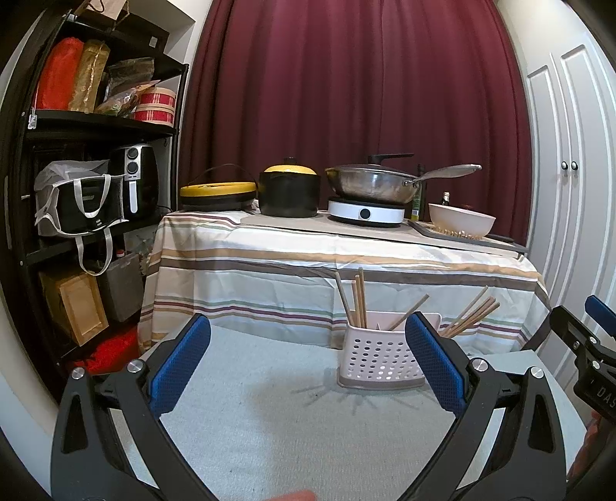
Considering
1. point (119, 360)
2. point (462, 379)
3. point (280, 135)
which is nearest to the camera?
point (462, 379)

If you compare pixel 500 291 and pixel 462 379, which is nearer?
pixel 462 379

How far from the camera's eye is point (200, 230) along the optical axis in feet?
2.223

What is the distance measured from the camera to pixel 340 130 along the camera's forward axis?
981 mm

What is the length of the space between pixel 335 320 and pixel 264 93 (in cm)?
103.8

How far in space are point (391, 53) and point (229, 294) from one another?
121.9cm

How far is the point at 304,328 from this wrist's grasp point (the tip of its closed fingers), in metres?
0.534

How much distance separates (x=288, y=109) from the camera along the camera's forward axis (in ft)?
3.267

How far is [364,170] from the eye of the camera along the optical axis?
1.994 feet

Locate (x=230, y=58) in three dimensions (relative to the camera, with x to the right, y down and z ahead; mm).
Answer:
(-402, -985, 888)

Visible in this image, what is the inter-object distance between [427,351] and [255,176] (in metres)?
1.102

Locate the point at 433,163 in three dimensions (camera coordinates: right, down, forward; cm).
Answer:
(57.5, -39.3, 93.0)

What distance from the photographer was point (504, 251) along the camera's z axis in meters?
0.541

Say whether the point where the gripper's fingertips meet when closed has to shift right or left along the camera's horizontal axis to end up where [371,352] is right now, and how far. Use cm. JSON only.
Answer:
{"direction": "right", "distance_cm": 10.9}

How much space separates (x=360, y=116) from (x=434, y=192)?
49.0 cm

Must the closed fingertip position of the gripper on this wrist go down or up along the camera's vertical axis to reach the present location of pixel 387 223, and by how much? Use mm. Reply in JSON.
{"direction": "up", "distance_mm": 110}

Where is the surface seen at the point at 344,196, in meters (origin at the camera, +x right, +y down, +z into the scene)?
(0.110, -0.159, 0.703)

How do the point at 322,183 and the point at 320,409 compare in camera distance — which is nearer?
the point at 320,409

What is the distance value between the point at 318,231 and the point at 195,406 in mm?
514

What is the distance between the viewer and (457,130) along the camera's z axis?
0.844 metres

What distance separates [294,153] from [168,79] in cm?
78.8

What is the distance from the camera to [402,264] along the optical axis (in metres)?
0.543

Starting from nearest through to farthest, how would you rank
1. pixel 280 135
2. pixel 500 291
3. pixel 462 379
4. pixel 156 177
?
pixel 462 379 → pixel 500 291 → pixel 156 177 → pixel 280 135

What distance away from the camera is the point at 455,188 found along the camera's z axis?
0.934m

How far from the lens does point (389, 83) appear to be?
843mm

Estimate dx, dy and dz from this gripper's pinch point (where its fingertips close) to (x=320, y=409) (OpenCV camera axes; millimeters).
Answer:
(22, 243, 212)
